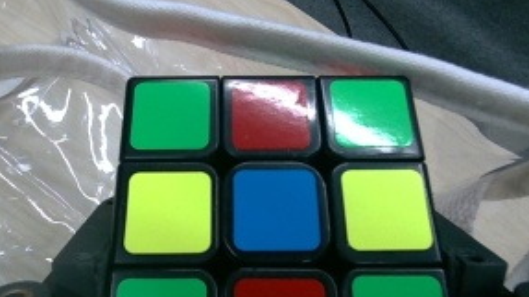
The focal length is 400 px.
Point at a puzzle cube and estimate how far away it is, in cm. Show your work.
Pixel: (277, 235)
Edge pixels: (115, 232), (437, 232)
Size in the image = 437 - 115 = 322 px
True size ≈ 5.5 cm
Distance = focal length * true size / size in the image = 400 * 5.5 / 322 = 6.8 cm
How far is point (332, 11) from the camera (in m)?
1.32
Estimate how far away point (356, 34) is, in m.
1.28
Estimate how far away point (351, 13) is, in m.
1.31
